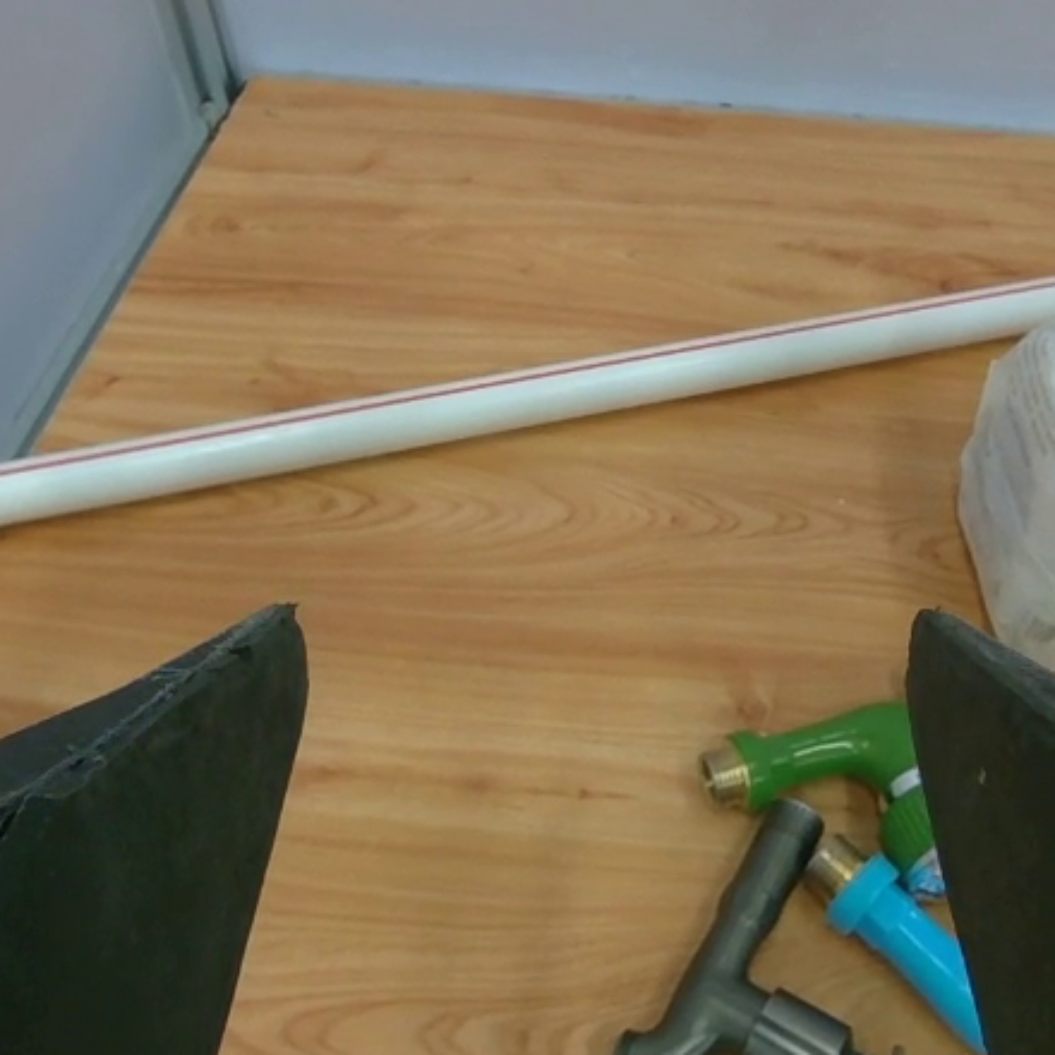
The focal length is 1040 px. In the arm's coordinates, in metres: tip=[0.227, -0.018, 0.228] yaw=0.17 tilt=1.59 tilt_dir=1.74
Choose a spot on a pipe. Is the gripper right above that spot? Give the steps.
Pipe: at (854, 881)
Spot straight below the gripper: (597, 1022)
Gap right in the image ≈ 0.081 m
Gap up in the image ≈ 0.036 m
Image right, in the arm's axes = (cos(yaw), sin(yaw)) = (cos(0.17), sin(0.17)) = (0.986, 0.169)
Image up, in the arm's axes = (-sin(yaw), cos(yaw)) = (-0.169, 0.986)
Move = gap right * image right + gap up * image up = 0.081 * (0.986, 0.169) + 0.036 * (-0.169, 0.986) = (0.074, 0.049) m
New position = tip + move = (0.227, -0.018) + (0.074, 0.049) = (0.301, 0.031) m
Distance to move = sqrt(0.074^2 + 0.049^2) = 0.089 m
Lined up (within 0.02 m)? 0.089 >= 0.02, so no
